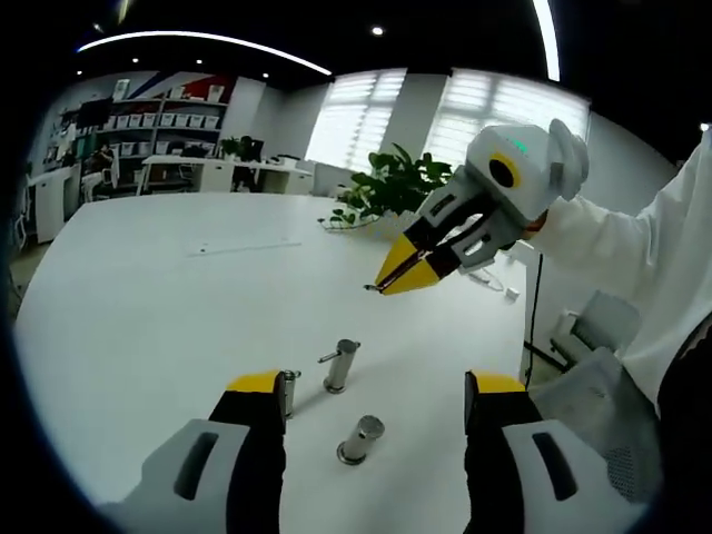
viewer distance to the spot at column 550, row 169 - 10.6 cm.
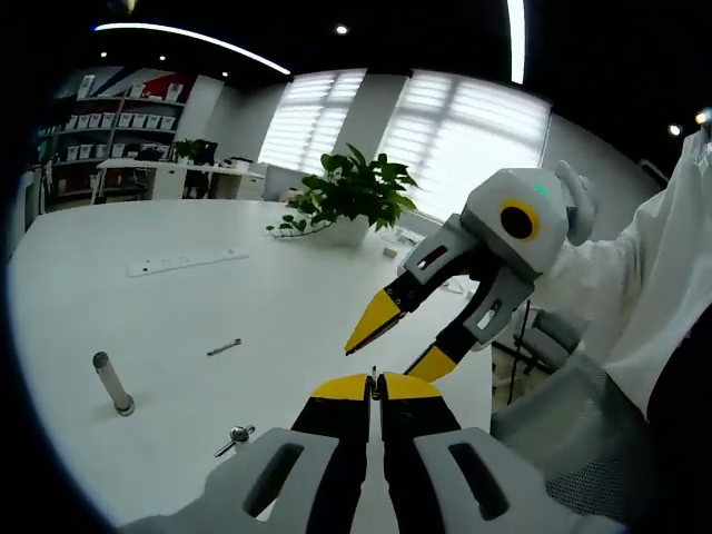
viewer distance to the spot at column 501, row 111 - 180.0 cm.
